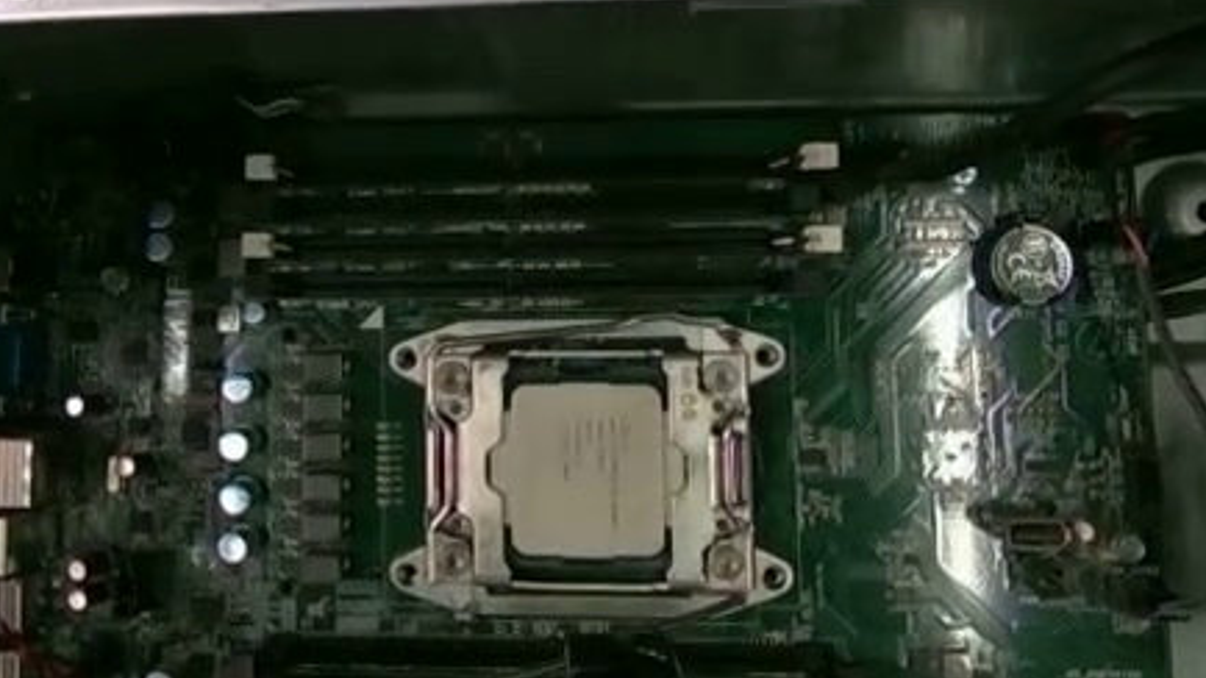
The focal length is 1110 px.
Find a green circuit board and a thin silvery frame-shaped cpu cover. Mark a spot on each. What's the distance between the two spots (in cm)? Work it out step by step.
Green circuit board: pixel (1032, 615), depth: about 27.4 cm
Thin silvery frame-shaped cpu cover: pixel (579, 348), depth: about 28.7 cm
Difference in the image plane: about 13.0 cm
Depth difference = 28.7 - 27.4 = 1.3 cm
Straight-line distance = sqrt(difference in the image plane^2 + depth difference^2) = sqrt(13.0^2 + 1.3^2) = 13.1 cm
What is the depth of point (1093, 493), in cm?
27.6
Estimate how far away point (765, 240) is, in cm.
28.6
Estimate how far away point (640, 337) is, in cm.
28.7
